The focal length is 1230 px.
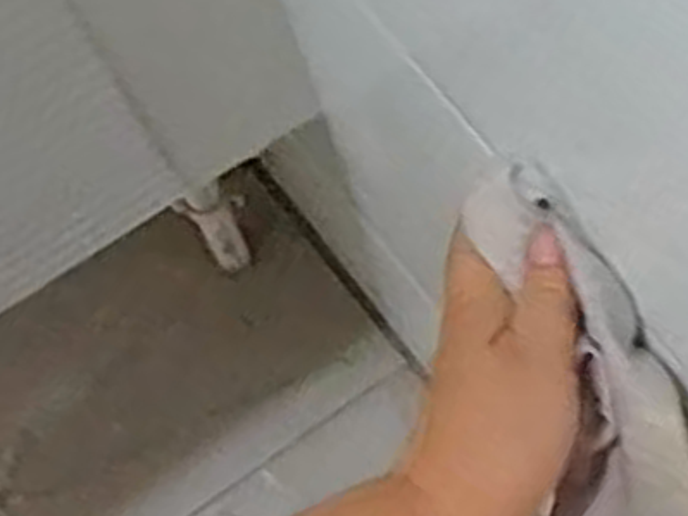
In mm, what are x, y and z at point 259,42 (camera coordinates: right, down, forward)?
(-37, -103, 639)

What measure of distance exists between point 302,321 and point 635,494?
1.883ft

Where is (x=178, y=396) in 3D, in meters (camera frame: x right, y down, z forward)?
(-0.120, 0.105, 0.959)

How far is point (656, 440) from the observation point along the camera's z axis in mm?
391

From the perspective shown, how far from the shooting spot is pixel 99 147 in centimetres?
63.2

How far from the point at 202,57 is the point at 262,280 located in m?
0.387

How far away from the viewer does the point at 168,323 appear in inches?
39.23

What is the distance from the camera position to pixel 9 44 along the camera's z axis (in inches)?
22.75

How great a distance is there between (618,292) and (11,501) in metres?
0.634

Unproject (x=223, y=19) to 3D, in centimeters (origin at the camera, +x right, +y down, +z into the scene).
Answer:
(-5.3, -11.0, 62.3)

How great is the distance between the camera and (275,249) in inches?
39.60

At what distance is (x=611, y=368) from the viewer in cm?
39.4

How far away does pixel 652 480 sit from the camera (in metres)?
0.395

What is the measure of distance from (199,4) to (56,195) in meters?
0.115

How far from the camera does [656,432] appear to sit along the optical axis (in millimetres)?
390

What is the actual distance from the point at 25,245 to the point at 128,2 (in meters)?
0.133

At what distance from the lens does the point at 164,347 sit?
985 millimetres
